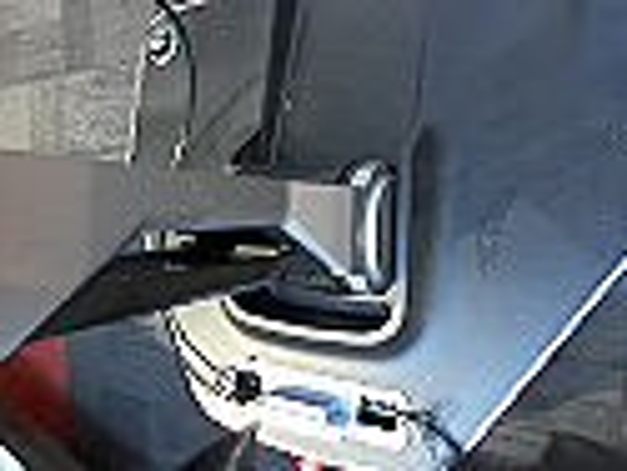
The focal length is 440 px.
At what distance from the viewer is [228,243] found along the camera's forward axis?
33.7cm

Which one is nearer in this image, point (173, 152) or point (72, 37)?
point (173, 152)

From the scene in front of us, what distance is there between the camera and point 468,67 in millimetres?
423

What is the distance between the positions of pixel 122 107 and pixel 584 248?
3.348ft

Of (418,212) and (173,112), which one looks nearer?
(418,212)

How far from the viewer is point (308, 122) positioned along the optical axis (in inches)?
21.05

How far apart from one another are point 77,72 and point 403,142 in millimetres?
1003

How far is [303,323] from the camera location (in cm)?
47.7

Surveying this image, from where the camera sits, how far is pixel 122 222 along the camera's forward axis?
188 millimetres

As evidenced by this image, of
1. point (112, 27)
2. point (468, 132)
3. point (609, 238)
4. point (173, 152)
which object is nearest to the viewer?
point (609, 238)

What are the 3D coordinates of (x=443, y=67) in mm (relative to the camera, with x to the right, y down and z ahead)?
(131, -168, 435)

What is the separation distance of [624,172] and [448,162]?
5.68 inches

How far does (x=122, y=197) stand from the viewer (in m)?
0.19

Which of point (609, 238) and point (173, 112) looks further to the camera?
point (173, 112)

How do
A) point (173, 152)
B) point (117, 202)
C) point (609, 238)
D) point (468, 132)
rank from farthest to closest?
point (173, 152)
point (468, 132)
point (609, 238)
point (117, 202)

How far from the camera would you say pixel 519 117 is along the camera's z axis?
39.7 cm

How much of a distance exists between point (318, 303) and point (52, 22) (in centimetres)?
113.8

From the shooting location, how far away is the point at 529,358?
1.236 feet

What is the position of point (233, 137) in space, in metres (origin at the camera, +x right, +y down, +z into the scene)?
(-0.100, -0.123, 0.555)

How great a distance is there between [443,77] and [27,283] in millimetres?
401

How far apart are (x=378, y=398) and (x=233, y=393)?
17.6 cm

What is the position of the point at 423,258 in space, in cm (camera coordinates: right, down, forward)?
(10.9, 2.2, 42.7)

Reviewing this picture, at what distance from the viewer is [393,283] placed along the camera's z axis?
40.7 centimetres
